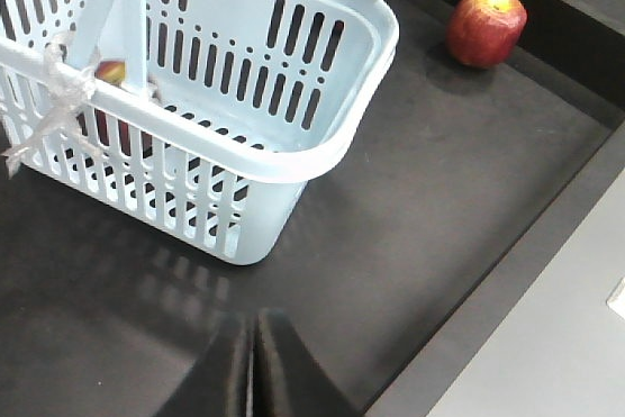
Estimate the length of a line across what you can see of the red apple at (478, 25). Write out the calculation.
Real size ≈ 7.2 cm
Opposite edges: (453, 14), (516, 42)
Size in pixels = √((516 - 453)² + (42 - 14)²) = 69 px
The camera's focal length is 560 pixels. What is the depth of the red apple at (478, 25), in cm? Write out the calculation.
Distance from the camera = focal length × real size / size in pixels = 560 × 7.2 / 69 = 58.4 cm
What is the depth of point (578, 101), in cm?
61.0
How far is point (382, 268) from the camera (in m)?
0.44
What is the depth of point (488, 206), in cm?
50.0
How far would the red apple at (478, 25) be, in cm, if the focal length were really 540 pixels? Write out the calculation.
Distance from the camera = focal length × real size / size in pixels = 540 × 7.2 / 69 = 56.3 cm
